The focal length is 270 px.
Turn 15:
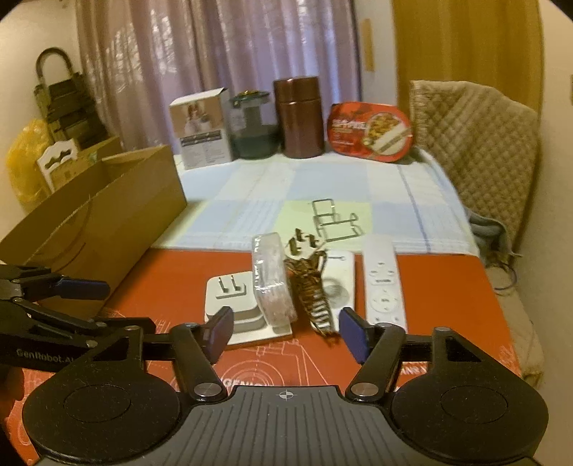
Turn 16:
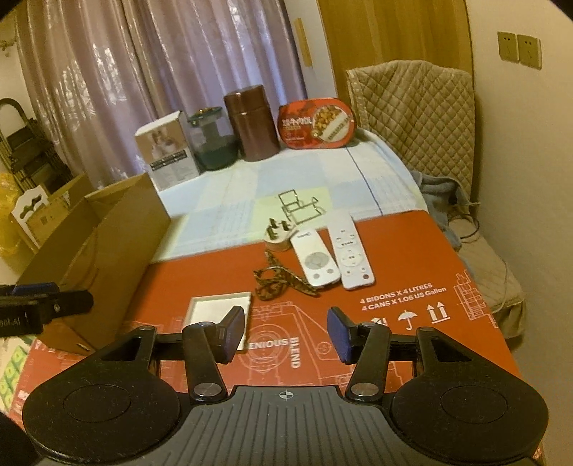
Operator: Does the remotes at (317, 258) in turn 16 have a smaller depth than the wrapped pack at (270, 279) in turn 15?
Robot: No.
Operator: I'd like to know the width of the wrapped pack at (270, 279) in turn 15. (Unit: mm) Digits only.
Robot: 30
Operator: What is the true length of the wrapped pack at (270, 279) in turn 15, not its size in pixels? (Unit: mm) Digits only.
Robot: 97
